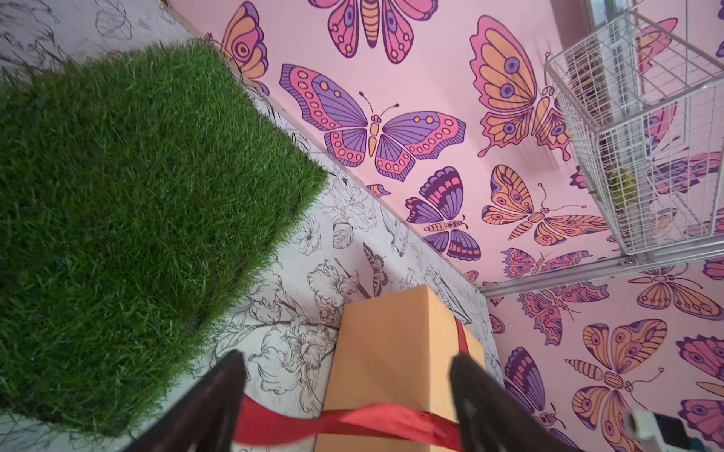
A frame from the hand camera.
From the camera's view, compared with the orange box at (396, 352), is the red ribbon at (265, 427) right or left? Answer: Left.
Relative to the photo, should the orange box at (396, 352) be pushed down or up so it arrives at the red ribbon at (265, 427)? Answer: Down.
Can you tell me whether moving the gripper 10 cm forward would bring its fingertips beyond the red ribbon at (265, 427)? Answer: Yes.
